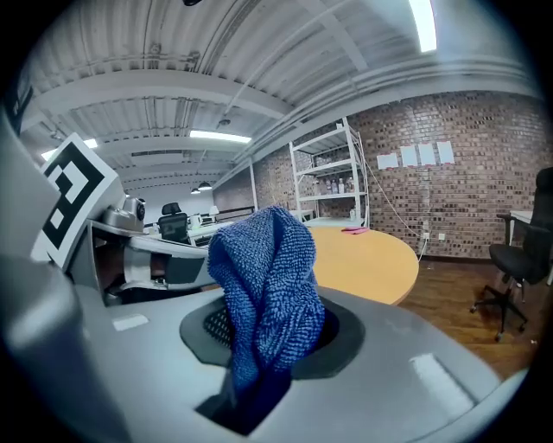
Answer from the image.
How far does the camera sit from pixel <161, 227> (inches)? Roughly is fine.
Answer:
about 65 inches
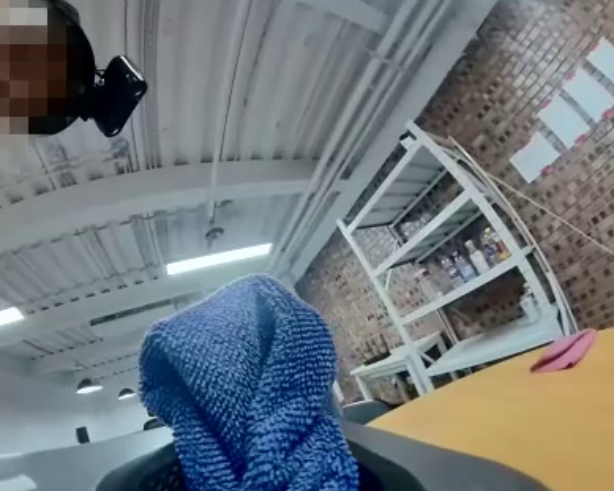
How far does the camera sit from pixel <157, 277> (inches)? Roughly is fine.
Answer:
about 121 inches
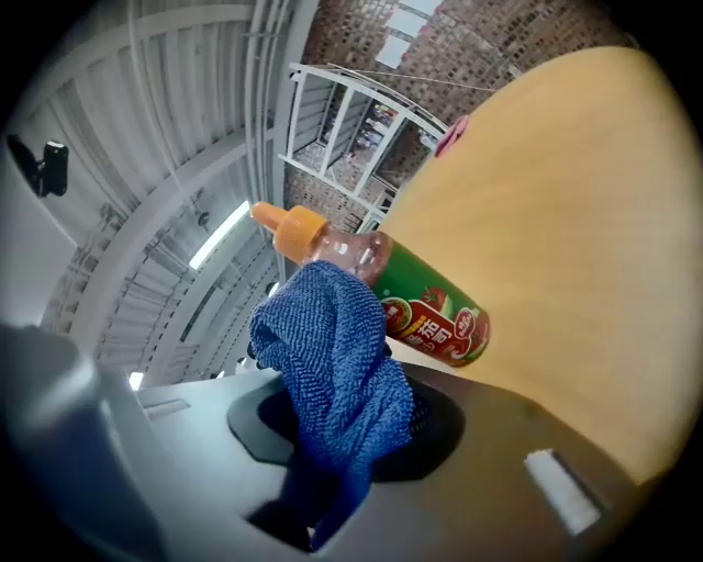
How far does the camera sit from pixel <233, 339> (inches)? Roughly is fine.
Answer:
about 156 inches
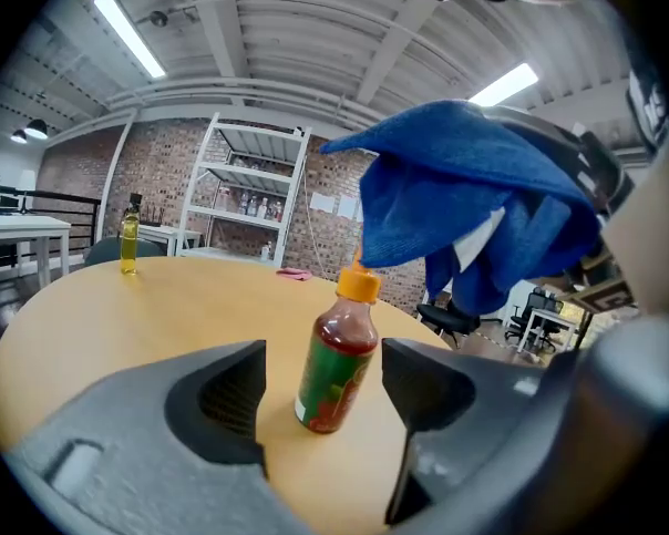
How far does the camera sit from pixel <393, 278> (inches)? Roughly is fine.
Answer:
about 97 inches
